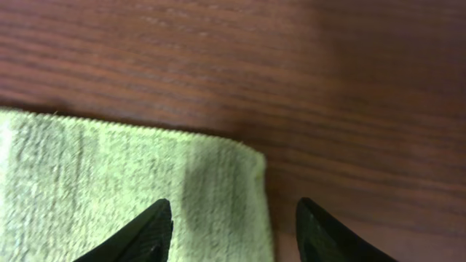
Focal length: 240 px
[INFO] alignment offset from the gripper axis to the light green cloth at pixel column 88, row 169 (m): 0.069 left, 0.006 up
[INFO] gripper advance to level with the light green cloth at pixel column 88, row 169 (m): 0.023
